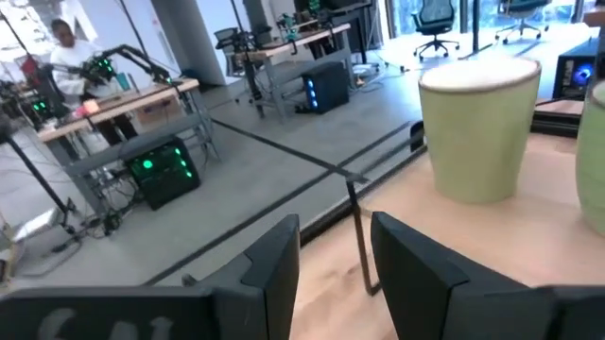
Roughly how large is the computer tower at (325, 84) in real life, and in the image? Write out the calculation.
Real span ≈ 49.5 cm
Endpoints: (321, 65), (332, 108)
Span in pixels = √((332 − 321)² + (108 − 65)²) = 44 px
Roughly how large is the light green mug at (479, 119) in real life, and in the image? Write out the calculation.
Real span ≈ 13.5 cm
Endpoints: (479, 60), (479, 202)
Span in pixels = 202 − 60 = 142 px
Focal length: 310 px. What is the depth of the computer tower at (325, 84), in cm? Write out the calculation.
Depth = focal length × real span ÷ span in pixels = 310 × 49.5 ÷ 44 = 348.8 cm
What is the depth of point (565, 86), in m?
1.839
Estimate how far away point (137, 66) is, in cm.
299.3
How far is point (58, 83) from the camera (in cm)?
269.9
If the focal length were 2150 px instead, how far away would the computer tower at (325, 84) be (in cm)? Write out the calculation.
Depth = focal length × real span ÷ span in pixels = 2150 × 49.5 ÷ 44 = 2418.8 cm
